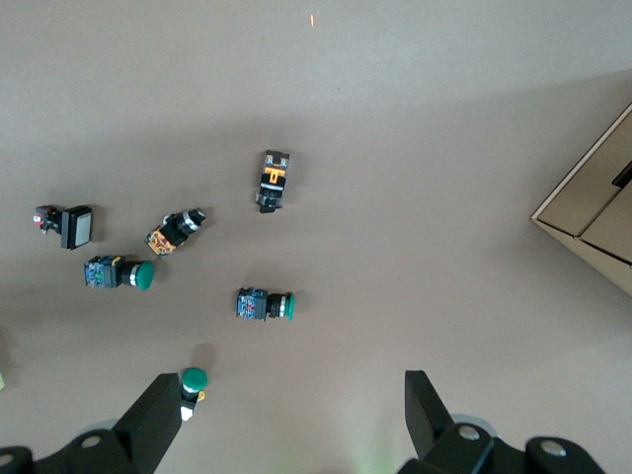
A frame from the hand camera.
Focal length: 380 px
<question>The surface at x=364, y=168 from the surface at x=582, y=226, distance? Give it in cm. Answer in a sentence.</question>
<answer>A straight line from the surface at x=364, y=168 to the surface at x=582, y=226 would be 26.7 cm long.</answer>
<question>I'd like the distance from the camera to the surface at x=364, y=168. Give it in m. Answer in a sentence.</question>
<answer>The surface at x=364, y=168 is at a depth of 0.494 m.</answer>
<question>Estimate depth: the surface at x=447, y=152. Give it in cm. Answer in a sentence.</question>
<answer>The z-distance from the camera to the surface at x=447, y=152 is 49.3 cm.</answer>
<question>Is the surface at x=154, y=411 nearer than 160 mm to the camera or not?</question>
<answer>yes</answer>
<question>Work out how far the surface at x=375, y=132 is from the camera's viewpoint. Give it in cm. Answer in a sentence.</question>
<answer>From the lens, the surface at x=375, y=132 is about 48.0 cm away.</answer>
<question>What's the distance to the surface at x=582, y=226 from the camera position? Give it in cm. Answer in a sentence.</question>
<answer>The surface at x=582, y=226 is at a depth of 44.8 cm.</answer>
